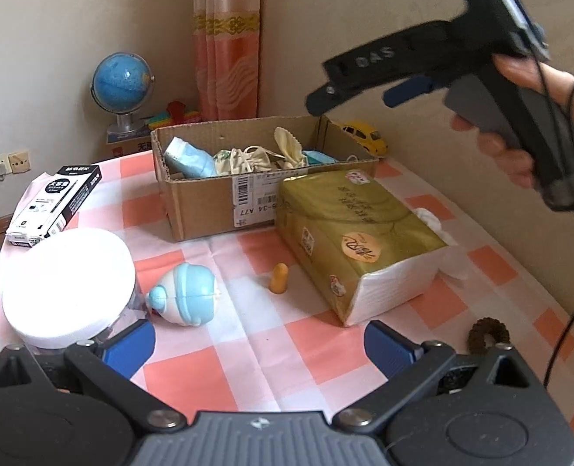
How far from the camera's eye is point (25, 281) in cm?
16.1

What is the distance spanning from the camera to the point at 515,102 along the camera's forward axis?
0.480ft

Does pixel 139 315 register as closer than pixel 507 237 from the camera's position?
Yes

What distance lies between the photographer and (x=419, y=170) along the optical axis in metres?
0.47

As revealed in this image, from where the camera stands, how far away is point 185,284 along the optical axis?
0.21 meters

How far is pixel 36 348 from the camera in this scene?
0.14 m

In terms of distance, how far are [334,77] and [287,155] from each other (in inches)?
7.67

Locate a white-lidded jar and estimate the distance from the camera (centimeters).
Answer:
[67, 285], 16.6 centimeters

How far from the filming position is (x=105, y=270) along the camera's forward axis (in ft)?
0.59

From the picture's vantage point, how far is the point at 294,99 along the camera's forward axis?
2.487 feet

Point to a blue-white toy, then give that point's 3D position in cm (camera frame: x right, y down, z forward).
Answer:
(187, 295), at (-6.7, 4.2, 21.0)

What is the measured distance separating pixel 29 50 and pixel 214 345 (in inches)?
48.88

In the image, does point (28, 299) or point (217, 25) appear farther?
point (217, 25)

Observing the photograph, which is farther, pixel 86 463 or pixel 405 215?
pixel 405 215

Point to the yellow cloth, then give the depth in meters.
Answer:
(290,150), 0.368 meters

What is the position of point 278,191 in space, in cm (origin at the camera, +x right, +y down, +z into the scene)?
(-0.8, -3.9, 30.4)

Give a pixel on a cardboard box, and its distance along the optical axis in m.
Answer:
(202, 211), 0.290 m

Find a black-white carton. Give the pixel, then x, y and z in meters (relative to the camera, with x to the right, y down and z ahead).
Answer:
[54,200], at (-0.277, -0.043, 0.317)

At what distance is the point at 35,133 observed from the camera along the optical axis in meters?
0.93

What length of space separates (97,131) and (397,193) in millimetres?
1147

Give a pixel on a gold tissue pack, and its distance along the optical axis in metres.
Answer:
[355,237], 0.237 metres

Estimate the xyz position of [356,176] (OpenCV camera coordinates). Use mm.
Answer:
(69, -55, 311)

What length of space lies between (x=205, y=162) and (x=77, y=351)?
0.835ft
